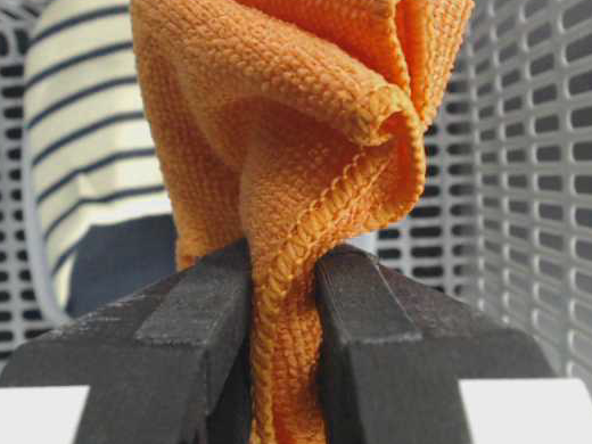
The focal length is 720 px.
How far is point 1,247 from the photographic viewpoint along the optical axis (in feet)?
1.575

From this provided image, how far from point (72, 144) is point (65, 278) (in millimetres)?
71

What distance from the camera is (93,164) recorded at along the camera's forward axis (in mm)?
382

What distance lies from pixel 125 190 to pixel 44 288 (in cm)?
9.6

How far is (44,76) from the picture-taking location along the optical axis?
1.302 feet

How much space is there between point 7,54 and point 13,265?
138mm

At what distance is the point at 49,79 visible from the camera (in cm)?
39.5

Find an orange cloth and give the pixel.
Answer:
[294, 130]

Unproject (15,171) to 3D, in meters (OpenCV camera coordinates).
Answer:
(-0.186, -0.034, 0.480)

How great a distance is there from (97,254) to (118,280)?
0.70 inches

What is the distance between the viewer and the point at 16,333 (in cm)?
48.5

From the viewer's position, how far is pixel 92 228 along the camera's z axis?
37.9 cm

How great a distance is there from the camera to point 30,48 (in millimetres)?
412

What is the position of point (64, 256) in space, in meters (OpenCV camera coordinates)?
(-0.123, 0.018, 0.386)

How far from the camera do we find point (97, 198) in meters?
0.380
